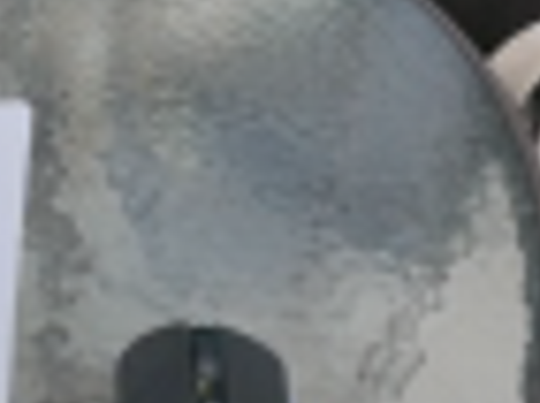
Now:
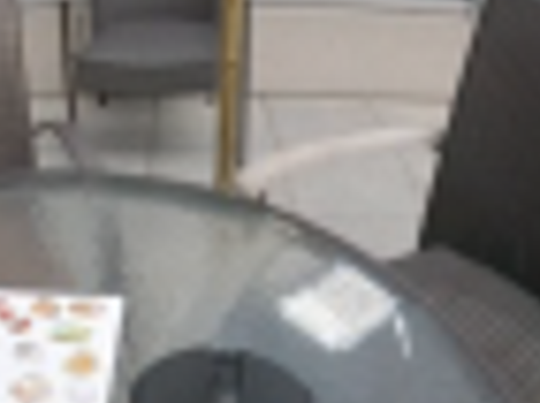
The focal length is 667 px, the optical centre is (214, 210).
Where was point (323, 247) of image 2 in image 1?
out of view
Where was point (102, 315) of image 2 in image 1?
out of view
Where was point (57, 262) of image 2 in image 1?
out of view
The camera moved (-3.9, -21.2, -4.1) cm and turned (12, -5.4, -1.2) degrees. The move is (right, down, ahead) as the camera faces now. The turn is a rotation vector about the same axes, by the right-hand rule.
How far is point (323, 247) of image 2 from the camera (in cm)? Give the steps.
Match in image 1: out of view, so can't triangulate
Estimated depth ≈ 70.6 cm
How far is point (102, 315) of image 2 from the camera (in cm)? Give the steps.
Match in image 1: out of view, so can't triangulate
Estimated depth ≈ 61.1 cm
